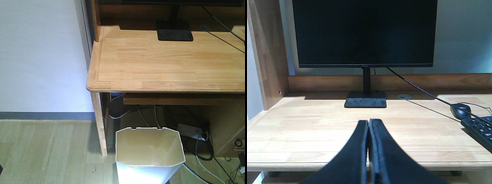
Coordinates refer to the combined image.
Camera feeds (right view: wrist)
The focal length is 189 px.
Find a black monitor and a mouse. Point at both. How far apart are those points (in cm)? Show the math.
Black monitor: at (365, 32), depth ≈ 73.7 cm
Mouse: at (460, 110), depth ≈ 69.1 cm
Difference across the image ≈ 45.6 cm
Depth difference = 73.7 - 69.1 = 4.6 cm
Distance = √(difference across the image² + depth difference²) = √(45.6² + 4.6²) = 45.8 cm
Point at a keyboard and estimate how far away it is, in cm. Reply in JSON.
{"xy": [479, 130], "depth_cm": 55.0}
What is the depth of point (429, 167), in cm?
47.0
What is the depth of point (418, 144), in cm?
54.4
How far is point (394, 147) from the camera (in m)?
0.084
